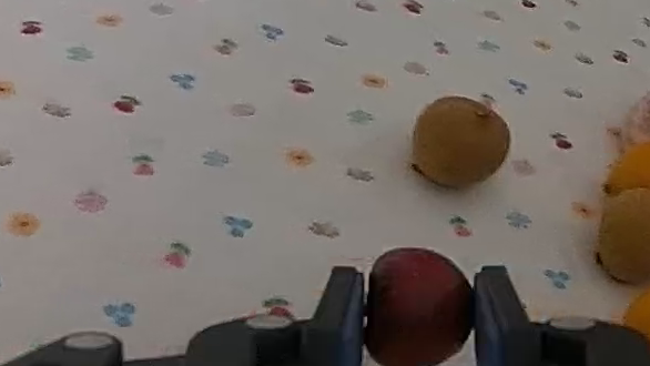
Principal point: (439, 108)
in camera coordinates (x right, y down, z forward), what is the position of the brown kiwi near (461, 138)? use mm.
[10, 13, 230]
